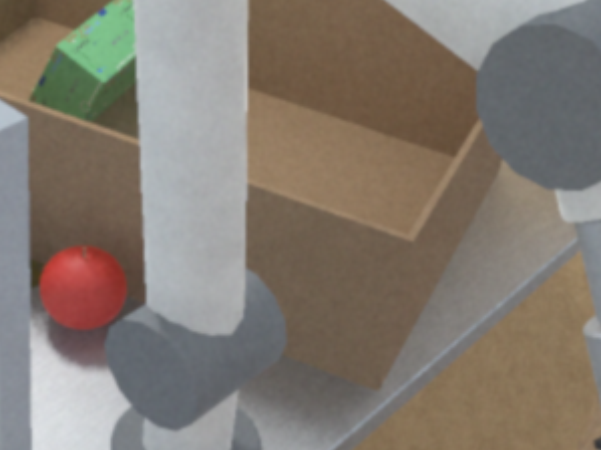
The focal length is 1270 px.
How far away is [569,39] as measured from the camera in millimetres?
624

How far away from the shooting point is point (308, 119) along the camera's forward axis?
1455 mm

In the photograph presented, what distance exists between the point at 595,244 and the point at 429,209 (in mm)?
386

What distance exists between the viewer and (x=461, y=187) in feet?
3.862

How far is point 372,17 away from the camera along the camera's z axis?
1378mm

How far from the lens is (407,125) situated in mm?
1433

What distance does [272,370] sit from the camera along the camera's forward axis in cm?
112.4

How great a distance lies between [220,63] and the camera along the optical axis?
78.1cm

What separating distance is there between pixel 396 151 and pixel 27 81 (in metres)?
0.423

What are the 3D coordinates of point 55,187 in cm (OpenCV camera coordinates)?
(-21.9, -3.3, 114.1)

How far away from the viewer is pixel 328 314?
109.4 centimetres

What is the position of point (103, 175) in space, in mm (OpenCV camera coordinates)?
(-171, -43, 1111)

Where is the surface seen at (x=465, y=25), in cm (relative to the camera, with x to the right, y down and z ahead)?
(8.6, -10.4, 66.5)

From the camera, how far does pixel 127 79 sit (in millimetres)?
1410
